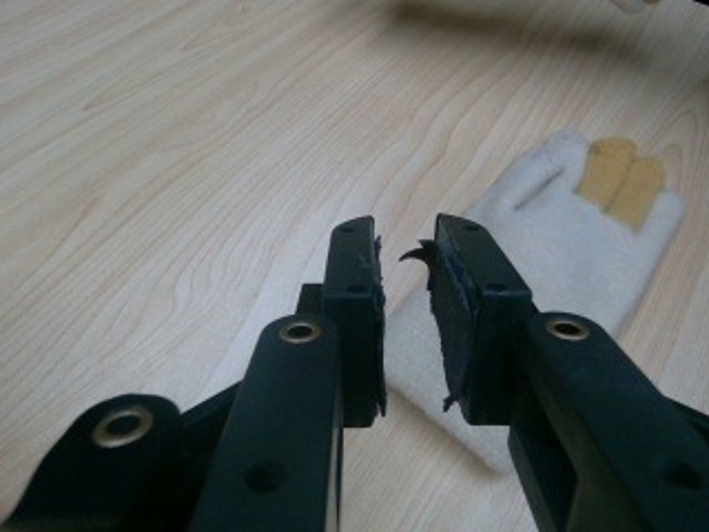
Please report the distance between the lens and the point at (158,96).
29.9 cm.
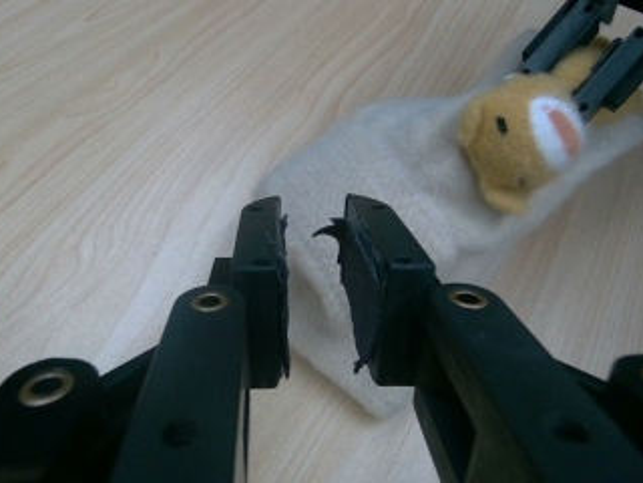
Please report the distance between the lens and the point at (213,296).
7.7 cm.
